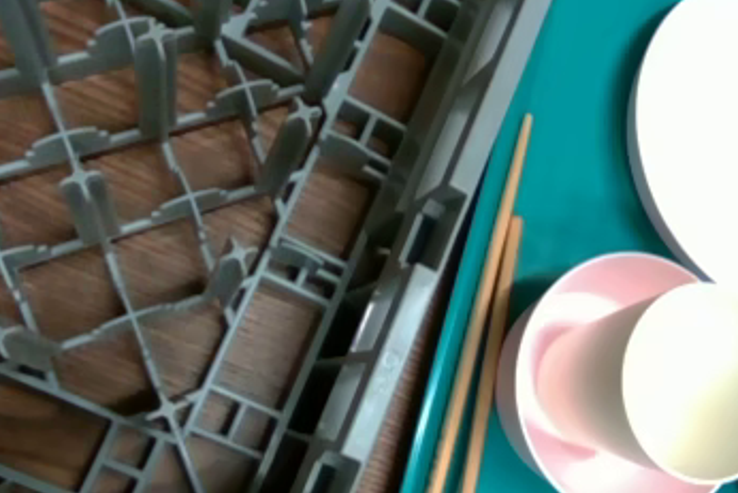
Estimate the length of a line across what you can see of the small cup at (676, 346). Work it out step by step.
Real span ~ 7.2 cm
Edge pixels: (638, 462), (698, 284)
Span in pixels = sqrt((698 - 638)**2 + (462 - 284)**2) = 188 px
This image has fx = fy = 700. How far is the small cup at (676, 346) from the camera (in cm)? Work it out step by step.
Distance from the camera = focal length * real span / span in pixels = 700 * 7.2 / 188 = 26.8 cm
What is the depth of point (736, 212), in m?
0.38
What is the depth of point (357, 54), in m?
0.32
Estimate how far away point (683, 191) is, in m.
0.36
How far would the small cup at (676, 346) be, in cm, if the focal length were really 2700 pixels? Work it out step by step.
Distance from the camera = focal length * real span / span in pixels = 2700 * 7.2 / 188 = 103.4 cm
